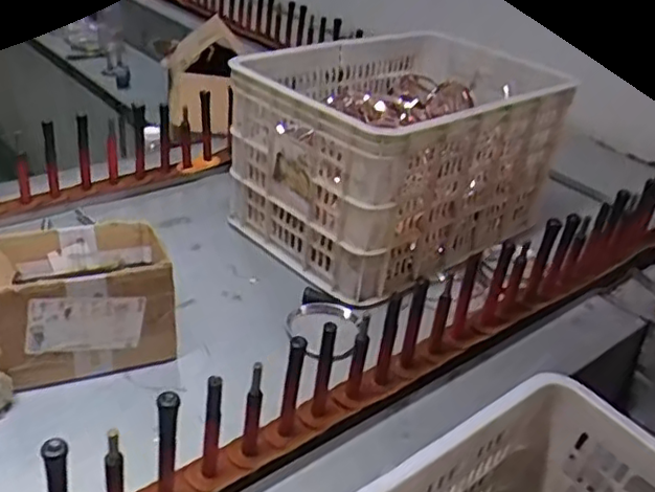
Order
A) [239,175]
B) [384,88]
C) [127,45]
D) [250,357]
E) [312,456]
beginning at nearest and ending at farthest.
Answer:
[312,456] → [250,357] → [239,175] → [384,88] → [127,45]

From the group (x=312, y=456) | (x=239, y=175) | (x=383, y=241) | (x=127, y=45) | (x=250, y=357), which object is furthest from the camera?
(x=127, y=45)

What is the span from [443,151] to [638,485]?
496mm

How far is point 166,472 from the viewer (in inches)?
25.83

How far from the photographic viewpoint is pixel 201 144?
4.392 ft

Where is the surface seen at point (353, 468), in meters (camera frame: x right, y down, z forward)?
(0.030, 0.256, 0.787)

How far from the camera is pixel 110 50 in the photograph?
2.283m

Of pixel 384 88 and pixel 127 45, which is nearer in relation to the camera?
pixel 384 88

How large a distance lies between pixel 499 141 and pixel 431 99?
0.331 meters

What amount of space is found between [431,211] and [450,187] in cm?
4.7

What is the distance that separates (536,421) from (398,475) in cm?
20.8

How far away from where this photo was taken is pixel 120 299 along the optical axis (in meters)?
0.799

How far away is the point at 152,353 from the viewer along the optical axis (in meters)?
0.855

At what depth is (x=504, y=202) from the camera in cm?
117.1

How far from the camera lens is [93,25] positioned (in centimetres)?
230.1

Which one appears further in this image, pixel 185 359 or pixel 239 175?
pixel 239 175

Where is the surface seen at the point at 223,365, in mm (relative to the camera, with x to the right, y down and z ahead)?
(-133, 153, 872)

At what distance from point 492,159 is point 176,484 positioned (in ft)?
2.228

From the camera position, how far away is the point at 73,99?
2.187m

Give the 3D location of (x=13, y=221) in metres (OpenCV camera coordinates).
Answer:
(-0.506, -0.040, 1.100)

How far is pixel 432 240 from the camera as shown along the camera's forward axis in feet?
3.485

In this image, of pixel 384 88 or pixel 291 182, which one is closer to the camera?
pixel 291 182

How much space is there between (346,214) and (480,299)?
226 millimetres
